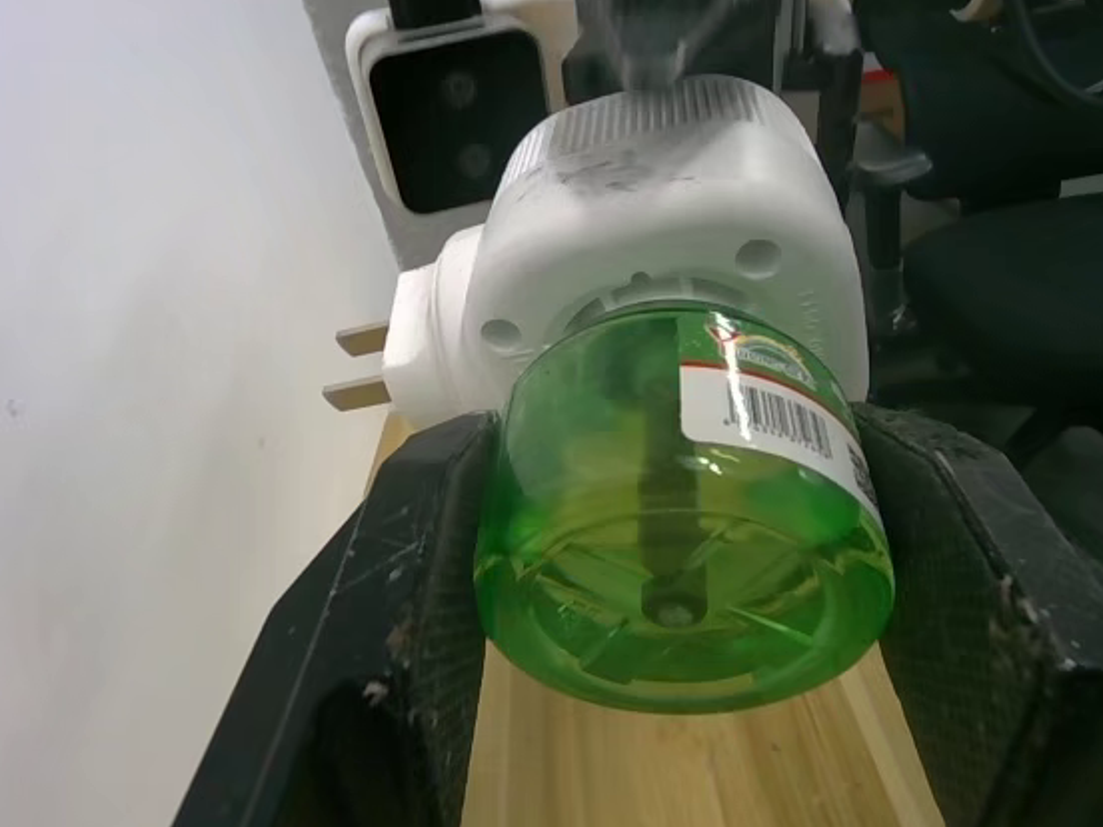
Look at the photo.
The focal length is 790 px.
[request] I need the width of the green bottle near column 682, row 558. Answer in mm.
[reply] Roughly 39 mm.
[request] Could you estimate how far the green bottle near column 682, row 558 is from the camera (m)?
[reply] I'd estimate 0.077 m.
